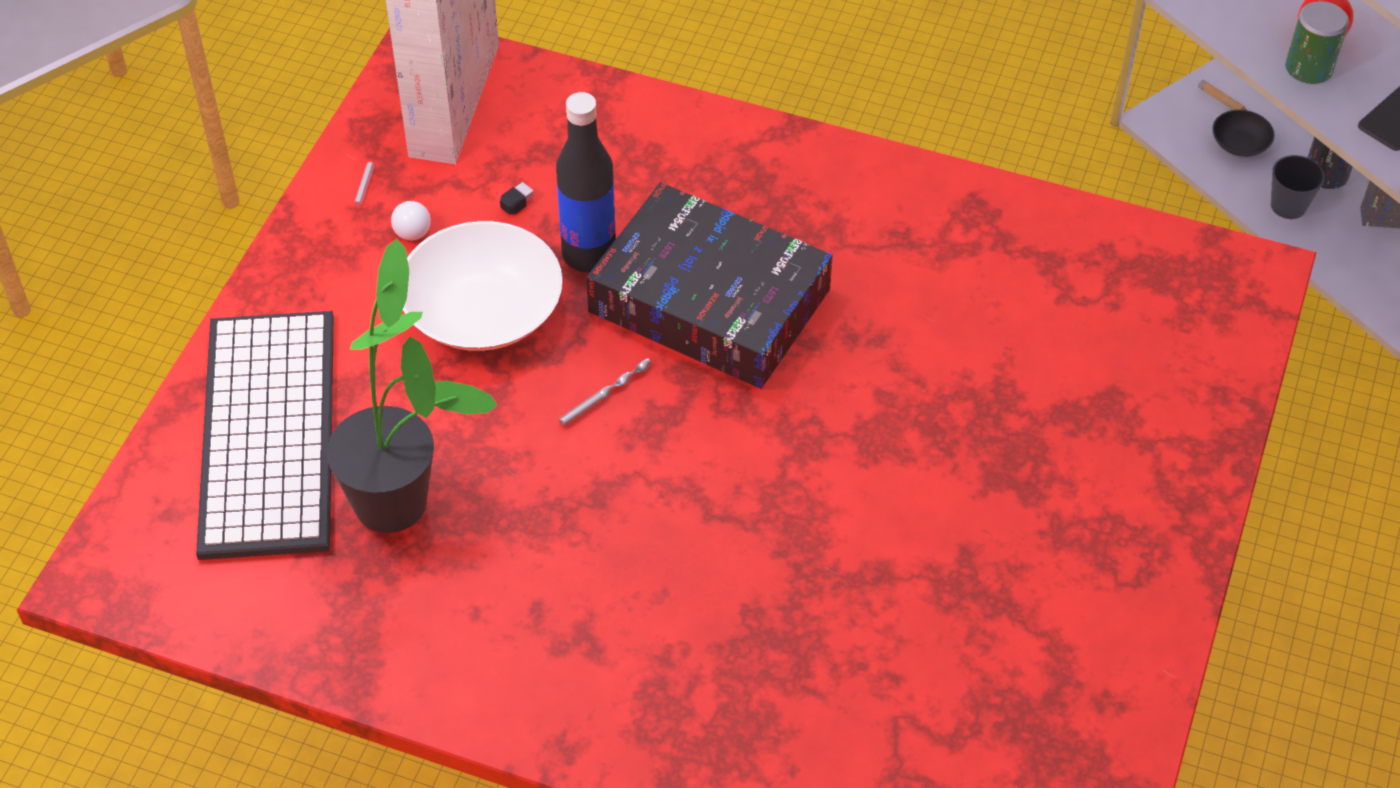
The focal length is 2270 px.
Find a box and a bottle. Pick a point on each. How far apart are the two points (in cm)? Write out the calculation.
Box: at (709, 284), depth ≈ 239.0 cm
Bottle: at (584, 188), depth ≈ 236.9 cm
Difference in the image plane ≈ 16.4 cm
Depth difference = 239.0 − 236.9 = 2.1 cm
Distance = √(difference in the image plane² + depth difference²) = √(16.4² + 2.1²) = 16.5 cm
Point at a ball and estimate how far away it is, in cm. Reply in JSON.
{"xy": [410, 220], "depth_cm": 247.2}
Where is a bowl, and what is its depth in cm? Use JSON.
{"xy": [482, 285], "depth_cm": 246.0}
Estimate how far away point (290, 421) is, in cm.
233.3
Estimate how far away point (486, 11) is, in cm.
259.9
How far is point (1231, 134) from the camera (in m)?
3.813
